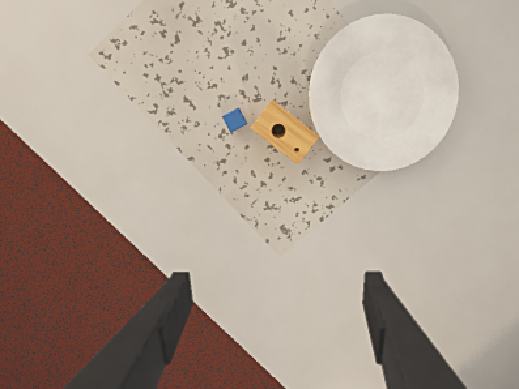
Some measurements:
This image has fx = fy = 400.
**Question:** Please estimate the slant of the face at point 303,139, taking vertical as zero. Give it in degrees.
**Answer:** 90

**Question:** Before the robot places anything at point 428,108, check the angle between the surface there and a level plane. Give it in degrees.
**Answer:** 21

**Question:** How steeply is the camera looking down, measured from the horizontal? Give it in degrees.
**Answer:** 79

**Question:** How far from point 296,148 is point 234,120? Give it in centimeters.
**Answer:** 10

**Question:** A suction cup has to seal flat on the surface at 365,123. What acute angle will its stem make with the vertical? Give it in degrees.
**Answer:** 0

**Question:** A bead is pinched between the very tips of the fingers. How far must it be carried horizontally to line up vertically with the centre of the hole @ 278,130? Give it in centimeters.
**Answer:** 6

